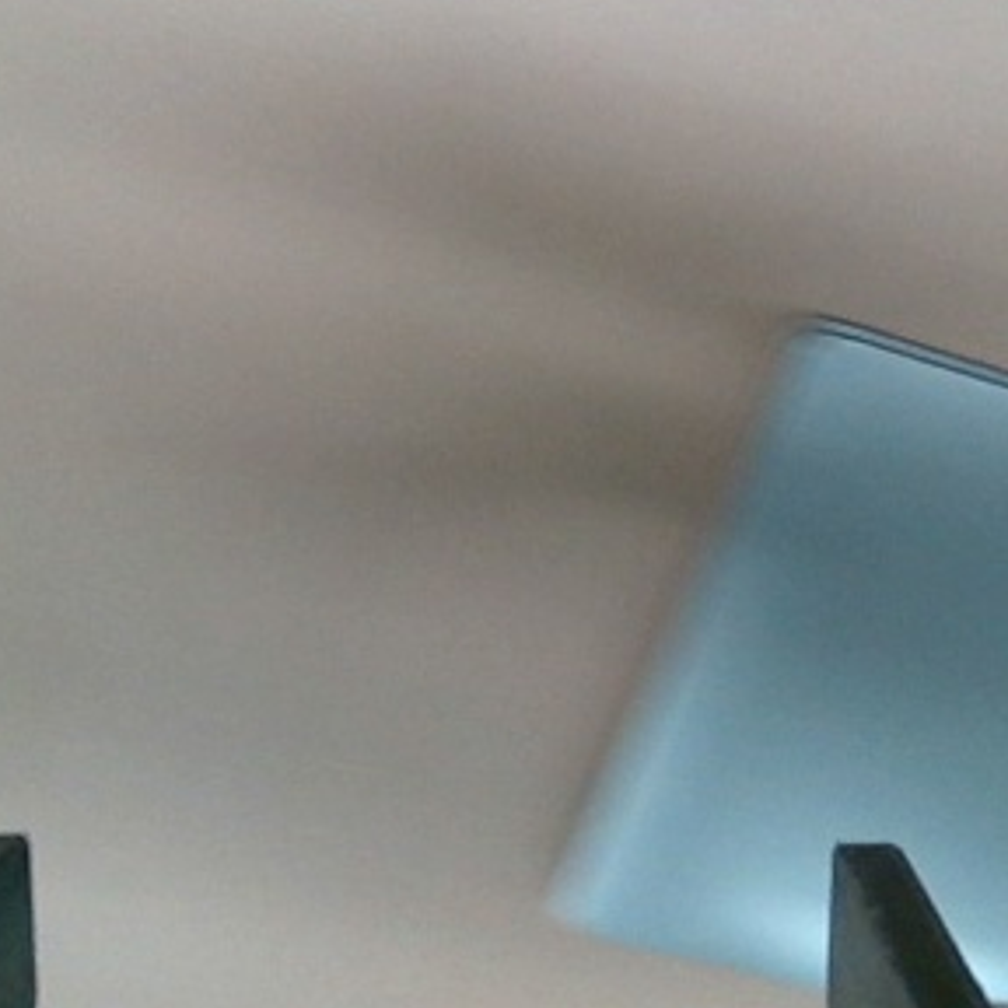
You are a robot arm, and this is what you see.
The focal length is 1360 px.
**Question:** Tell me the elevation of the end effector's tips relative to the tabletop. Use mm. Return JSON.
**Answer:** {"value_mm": 201}

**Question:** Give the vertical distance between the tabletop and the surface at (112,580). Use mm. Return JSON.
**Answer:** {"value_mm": 0}

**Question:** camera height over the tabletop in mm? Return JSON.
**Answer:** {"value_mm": 333}

